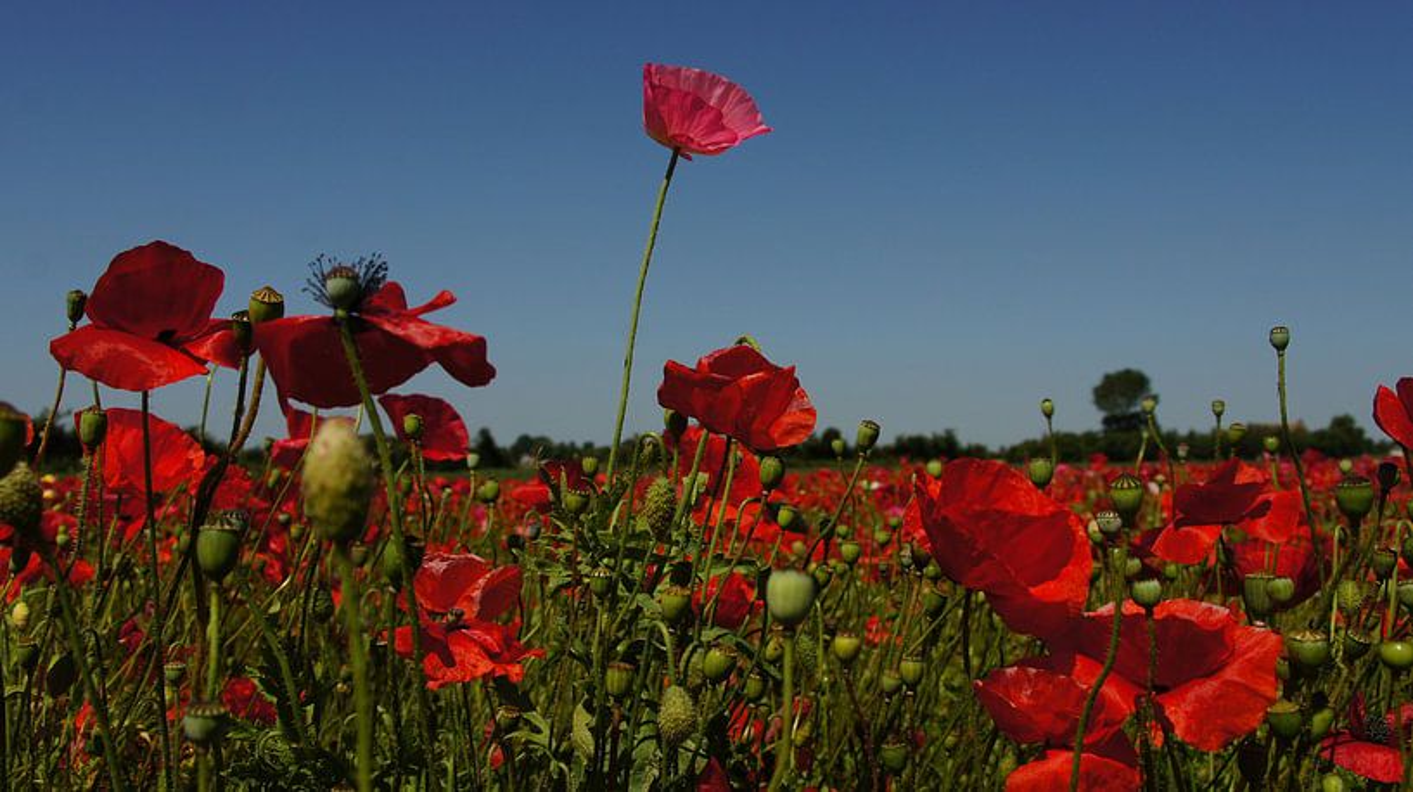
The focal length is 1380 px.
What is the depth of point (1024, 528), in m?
0.481
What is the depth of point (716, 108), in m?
0.626
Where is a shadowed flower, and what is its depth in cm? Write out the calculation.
Position in the image: (149, 322)
Endpoints: (64, 367), (223, 281)
Size in the image = √((223 − 64)² + (367 − 281)²) = 181 px
Real size ≈ 6.8 cm
Distance = focal length × real size ÷ size in the image = 1380 × 6.8 ÷ 181 = 51.8 cm
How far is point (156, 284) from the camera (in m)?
0.517
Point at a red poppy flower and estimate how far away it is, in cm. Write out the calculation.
Position in the image: (377, 350)
Endpoints: (262, 355), (485, 339)
Size in the image = √((485 − 262)² + (355 − 339)²) = 224 px
Real size ≈ 7.3 cm
Distance = focal length × real size ÷ size in the image = 1380 × 7.3 ÷ 224 = 45.0 cm
